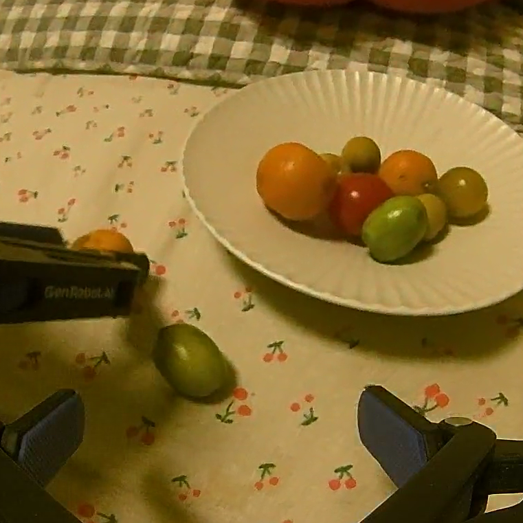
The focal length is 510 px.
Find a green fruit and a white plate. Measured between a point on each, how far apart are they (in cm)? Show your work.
Green fruit: at (394, 227), depth: about 23.5 cm
White plate: at (475, 266), depth: about 23.3 cm
Difference across the image: about 4.7 cm
Depth difference = 23.5 - 23.3 = 0.2 cm
Distance = sqrt(difference across the image^2 + depth difference^2) = sqrt(4.7^2 + 0.2^2) = 4.7 cm
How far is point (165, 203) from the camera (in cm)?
30.6
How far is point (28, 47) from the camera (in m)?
0.437
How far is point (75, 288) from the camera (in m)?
0.167
